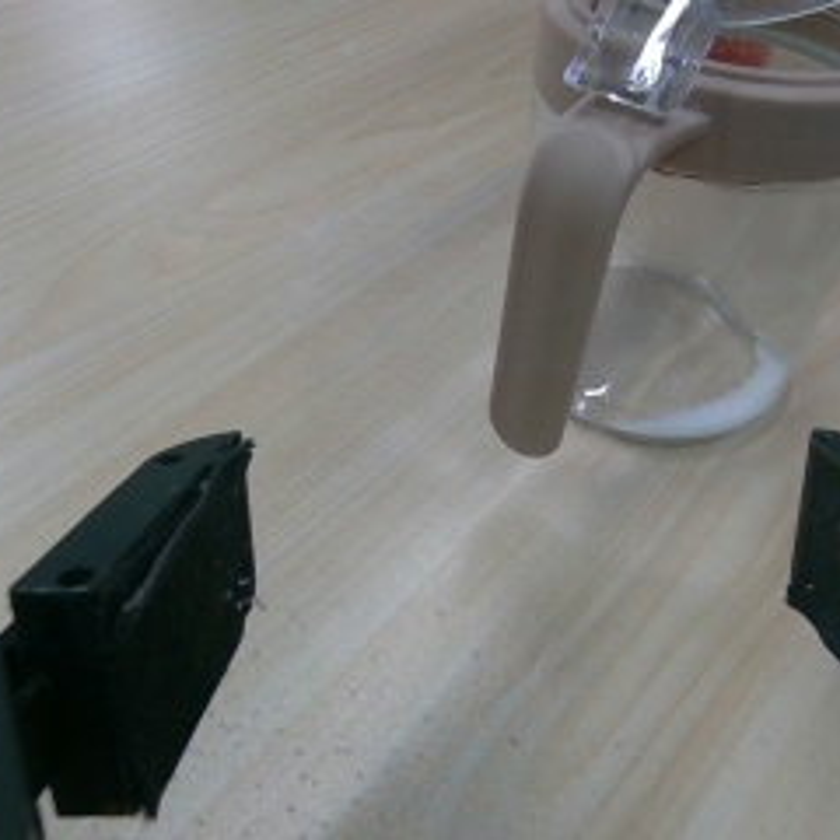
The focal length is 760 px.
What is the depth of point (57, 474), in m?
0.18
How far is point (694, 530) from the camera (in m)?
0.18
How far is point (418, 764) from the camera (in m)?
0.14
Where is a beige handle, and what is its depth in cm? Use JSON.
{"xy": [603, 148], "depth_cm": 12.3}
